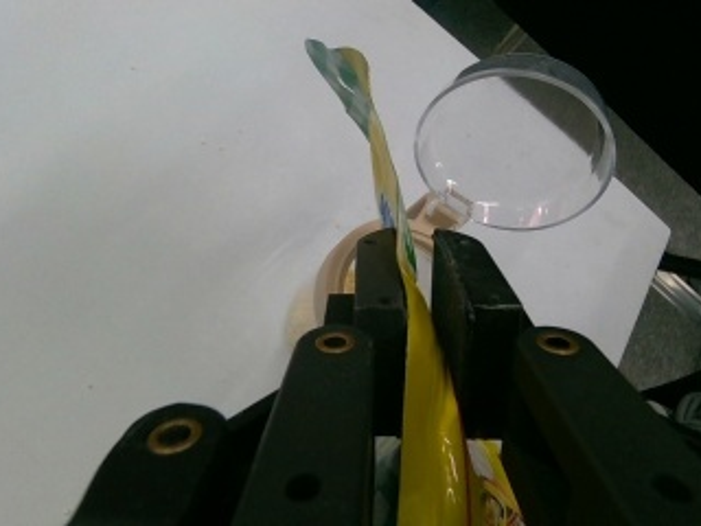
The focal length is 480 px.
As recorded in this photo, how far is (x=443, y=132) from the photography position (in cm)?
20.4

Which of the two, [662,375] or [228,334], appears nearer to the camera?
[228,334]

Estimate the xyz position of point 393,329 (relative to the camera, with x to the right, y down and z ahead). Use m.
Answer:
(0.008, 0.012, 0.083)

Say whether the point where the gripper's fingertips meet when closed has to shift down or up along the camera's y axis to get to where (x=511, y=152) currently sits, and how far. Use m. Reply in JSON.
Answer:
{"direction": "up", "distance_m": 0.050}

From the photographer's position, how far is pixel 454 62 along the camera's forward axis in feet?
1.319

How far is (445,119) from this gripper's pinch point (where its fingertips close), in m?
0.110

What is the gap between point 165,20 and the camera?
0.329 meters

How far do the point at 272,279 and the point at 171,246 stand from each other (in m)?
0.062

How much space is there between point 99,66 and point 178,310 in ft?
0.541

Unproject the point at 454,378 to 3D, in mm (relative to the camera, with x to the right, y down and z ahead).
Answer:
(19, 21, 85)

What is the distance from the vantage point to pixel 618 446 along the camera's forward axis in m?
0.053

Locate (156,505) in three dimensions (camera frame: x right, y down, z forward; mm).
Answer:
(-20, 25, 50)

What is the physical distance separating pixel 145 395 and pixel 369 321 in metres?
0.217

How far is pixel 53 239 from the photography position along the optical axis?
0.267 meters

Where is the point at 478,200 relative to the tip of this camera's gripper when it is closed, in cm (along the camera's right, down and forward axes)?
(4.7, -3.2, 11.2)

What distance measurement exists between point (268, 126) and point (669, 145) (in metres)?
1.213

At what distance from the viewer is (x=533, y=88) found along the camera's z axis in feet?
0.585

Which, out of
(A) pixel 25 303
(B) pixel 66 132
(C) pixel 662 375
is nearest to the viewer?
(A) pixel 25 303

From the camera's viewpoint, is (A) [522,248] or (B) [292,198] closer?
(B) [292,198]

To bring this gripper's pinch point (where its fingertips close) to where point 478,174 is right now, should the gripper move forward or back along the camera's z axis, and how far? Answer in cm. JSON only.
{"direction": "forward", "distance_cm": 10.6}

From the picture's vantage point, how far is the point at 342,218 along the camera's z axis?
32.6 centimetres

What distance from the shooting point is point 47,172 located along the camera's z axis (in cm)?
27.6

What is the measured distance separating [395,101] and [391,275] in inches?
11.94

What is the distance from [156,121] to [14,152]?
0.079 meters

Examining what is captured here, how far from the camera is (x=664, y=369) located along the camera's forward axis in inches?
52.40

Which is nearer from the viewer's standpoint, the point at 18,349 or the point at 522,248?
the point at 18,349

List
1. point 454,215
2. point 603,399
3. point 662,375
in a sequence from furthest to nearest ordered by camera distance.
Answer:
point 662,375, point 454,215, point 603,399
